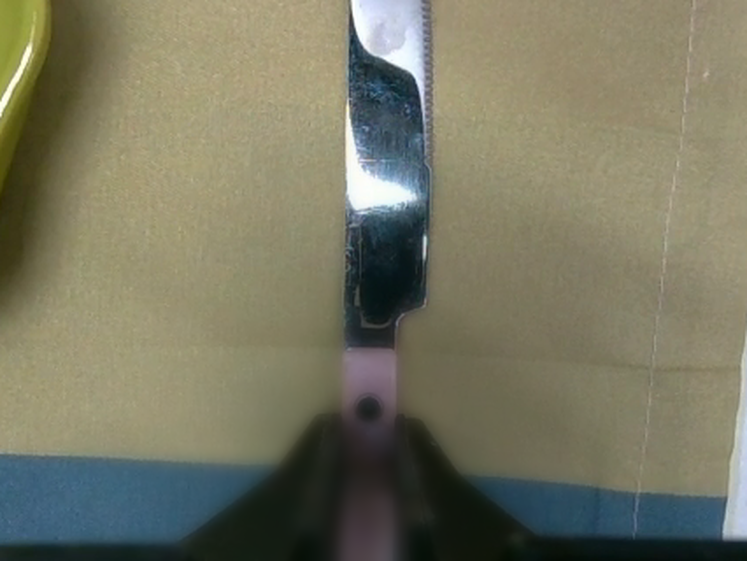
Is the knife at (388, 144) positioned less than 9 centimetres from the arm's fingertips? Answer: yes
